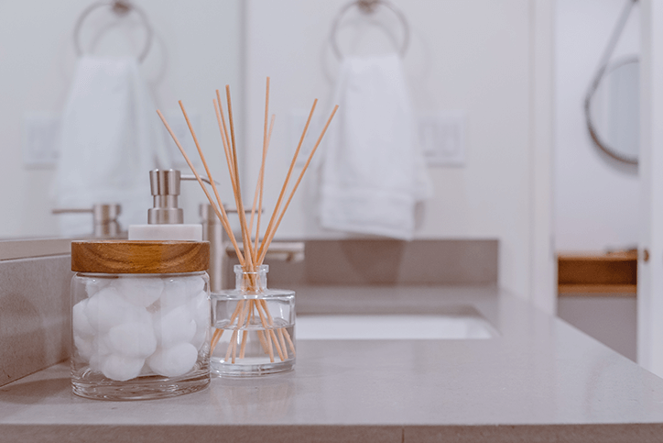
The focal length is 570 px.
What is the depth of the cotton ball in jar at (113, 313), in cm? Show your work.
Edge pixels: (85, 313), (148, 313)
Physical span ≈ 5.0 cm
Span in pixels = 148 − 85 = 63 px
Distance = focal length × physical span / span in pixels = 570 × 5.0 / 63 = 45.2 cm
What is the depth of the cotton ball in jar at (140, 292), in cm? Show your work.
Edge pixels: (116, 286), (163, 286)
Physical span ≈ 3.8 cm
Span in pixels = 163 − 116 = 47 px
Distance = focal length × physical span / span in pixels = 570 × 3.8 / 47 = 46.1 cm
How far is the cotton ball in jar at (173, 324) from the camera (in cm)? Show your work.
Edge pixels: (156, 335), (196, 324)
Physical span ≈ 3.3 cm
Span in pixels = √((196 − 156)² + (335 − 324)²) = 41 px
Distance = focal length × physical span / span in pixels = 570 × 3.3 / 41 = 45.9 cm
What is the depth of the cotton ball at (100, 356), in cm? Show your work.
Edge pixels: (104, 336), (96, 371)
Physical span ≈ 2.9 cm
Span in pixels = √((104 − 96)² + (371 − 336)²) = 36 px
Distance = focal length × physical span / span in pixels = 570 × 2.9 / 36 = 45.9 cm
